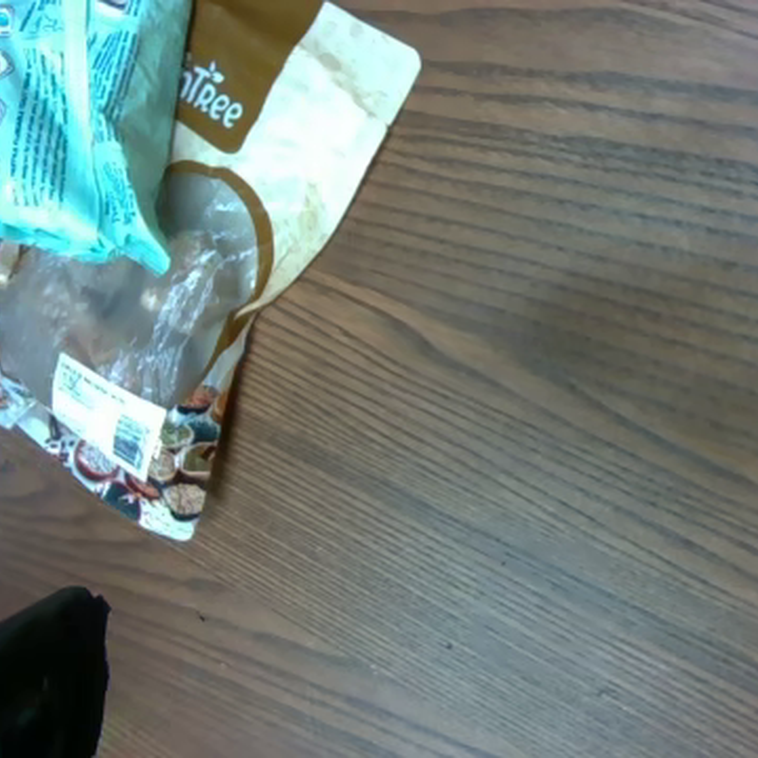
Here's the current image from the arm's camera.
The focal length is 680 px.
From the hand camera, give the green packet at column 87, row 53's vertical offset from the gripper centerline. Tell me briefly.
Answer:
7.6 cm up relative to the gripper axis.
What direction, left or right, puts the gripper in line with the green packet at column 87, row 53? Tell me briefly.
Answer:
For the green packet at column 87, row 53, it's left.
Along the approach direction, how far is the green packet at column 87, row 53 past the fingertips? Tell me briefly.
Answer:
Approximately 19.4 cm.
